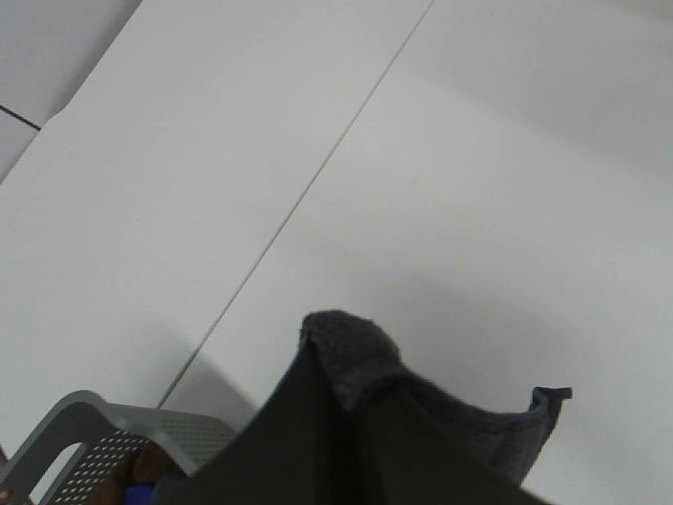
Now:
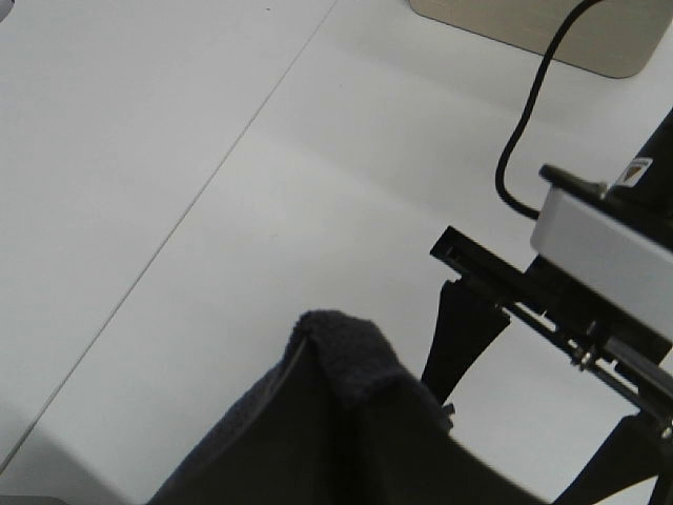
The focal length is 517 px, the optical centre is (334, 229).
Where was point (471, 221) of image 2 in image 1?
[647, 164]
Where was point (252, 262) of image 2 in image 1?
[393, 208]
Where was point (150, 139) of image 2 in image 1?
[293, 86]
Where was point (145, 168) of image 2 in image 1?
[288, 116]
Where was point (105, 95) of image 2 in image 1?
[250, 44]
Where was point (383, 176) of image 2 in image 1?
[539, 115]
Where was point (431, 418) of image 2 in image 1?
on the gripper
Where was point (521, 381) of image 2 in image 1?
out of view
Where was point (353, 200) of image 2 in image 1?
[503, 143]
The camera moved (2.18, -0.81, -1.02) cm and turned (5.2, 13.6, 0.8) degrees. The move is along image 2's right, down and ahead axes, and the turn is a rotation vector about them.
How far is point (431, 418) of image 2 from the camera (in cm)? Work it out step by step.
Match in image 1: it moves with the camera, so can't triangulate
Estimated depth ~ 8.0 cm
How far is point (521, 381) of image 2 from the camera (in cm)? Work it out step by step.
Match in image 1: out of view, so can't triangulate
Estimated depth ~ 50.7 cm
